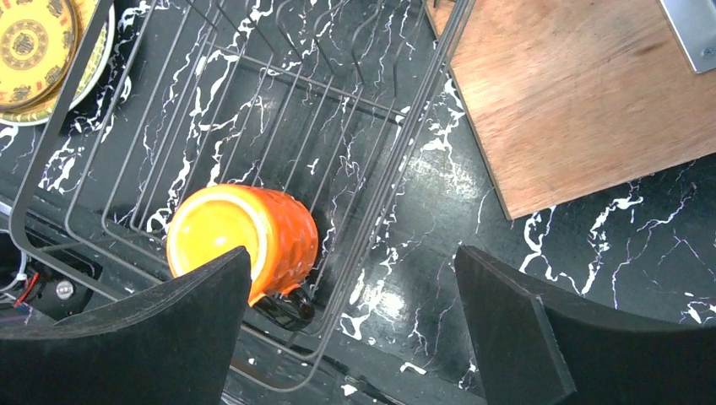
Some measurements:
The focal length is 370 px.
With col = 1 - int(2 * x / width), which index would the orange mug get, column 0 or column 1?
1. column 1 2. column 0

1

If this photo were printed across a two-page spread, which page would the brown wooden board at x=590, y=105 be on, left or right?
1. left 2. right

2

